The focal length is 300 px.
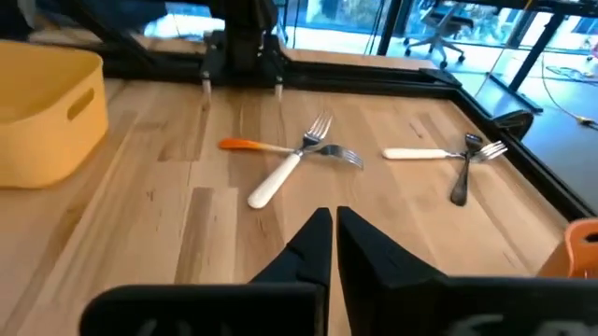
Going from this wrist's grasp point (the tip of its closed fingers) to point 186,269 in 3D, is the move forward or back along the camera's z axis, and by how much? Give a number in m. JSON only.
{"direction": "forward", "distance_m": 0.131}

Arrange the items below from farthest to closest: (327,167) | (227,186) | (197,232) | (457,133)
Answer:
(457,133), (327,167), (227,186), (197,232)

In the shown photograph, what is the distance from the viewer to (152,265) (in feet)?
0.781

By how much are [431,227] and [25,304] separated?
33.8 centimetres

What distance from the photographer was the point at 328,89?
499mm

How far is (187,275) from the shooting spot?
23.6 cm

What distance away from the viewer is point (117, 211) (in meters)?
0.271

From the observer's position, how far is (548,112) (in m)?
2.611

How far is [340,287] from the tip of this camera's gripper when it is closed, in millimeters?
160

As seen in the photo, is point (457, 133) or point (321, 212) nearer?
point (321, 212)

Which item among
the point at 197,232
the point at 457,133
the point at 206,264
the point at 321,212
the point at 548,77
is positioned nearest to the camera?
the point at 321,212

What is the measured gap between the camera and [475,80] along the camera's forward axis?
2.941 m

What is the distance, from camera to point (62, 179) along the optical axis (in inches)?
11.37

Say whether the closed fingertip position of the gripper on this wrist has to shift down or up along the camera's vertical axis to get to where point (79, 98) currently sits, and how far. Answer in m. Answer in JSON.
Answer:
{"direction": "up", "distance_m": 0.083}

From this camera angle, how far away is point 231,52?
44.7 centimetres

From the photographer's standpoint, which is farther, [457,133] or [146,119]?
[457,133]

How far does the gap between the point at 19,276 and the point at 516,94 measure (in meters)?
3.476

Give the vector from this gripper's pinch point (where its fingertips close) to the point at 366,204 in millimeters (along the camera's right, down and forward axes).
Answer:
(55, 19, 210)

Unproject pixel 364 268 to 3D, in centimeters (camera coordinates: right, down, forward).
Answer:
(1.4, 2.2, 6.8)

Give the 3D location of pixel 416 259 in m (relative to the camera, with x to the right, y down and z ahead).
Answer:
(0.025, 0.020, 0.067)

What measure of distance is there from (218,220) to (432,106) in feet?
1.326

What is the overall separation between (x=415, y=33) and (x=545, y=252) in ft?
11.144

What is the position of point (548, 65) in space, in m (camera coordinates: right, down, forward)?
(2.757, -1.165, 3.375)

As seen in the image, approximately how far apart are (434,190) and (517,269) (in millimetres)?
109

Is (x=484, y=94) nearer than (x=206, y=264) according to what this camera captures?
No

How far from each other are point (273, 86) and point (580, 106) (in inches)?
138.09

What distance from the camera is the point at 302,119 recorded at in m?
0.426
